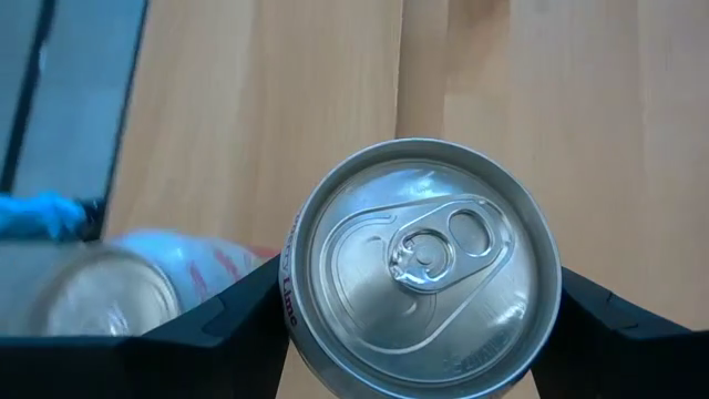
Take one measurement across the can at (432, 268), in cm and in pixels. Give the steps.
Physical size ≈ 6.2 cm
Edge pixels: (280, 268), (559, 268)
Apparent size = 559 - 280 = 279 px
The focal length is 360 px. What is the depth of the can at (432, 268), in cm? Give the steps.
Depth = focal length * physical size / apparent size = 360 * 6.2 / 279 = 8.0 cm
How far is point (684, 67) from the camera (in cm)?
25.8
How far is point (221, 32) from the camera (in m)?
0.27
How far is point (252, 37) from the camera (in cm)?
26.5
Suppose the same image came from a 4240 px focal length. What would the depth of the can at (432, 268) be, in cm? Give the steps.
Depth = focal length * physical size / apparent size = 4240 * 6.2 / 279 = 94.2 cm
